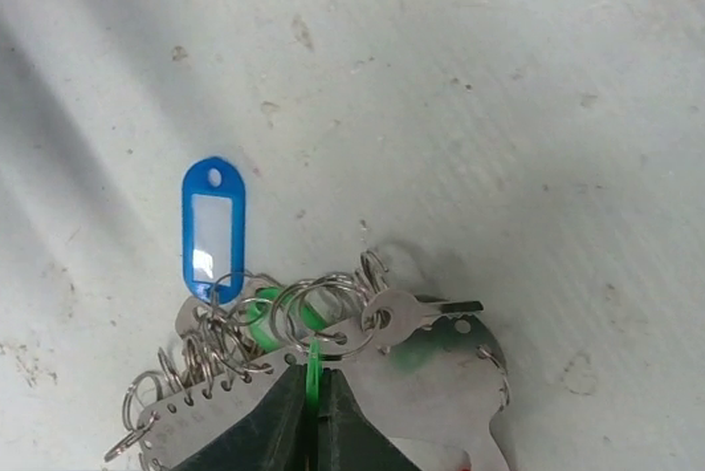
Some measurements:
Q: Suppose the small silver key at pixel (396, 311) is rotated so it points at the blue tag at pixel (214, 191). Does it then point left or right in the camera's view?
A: left
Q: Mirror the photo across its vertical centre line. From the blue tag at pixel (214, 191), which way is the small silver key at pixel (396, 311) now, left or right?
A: left
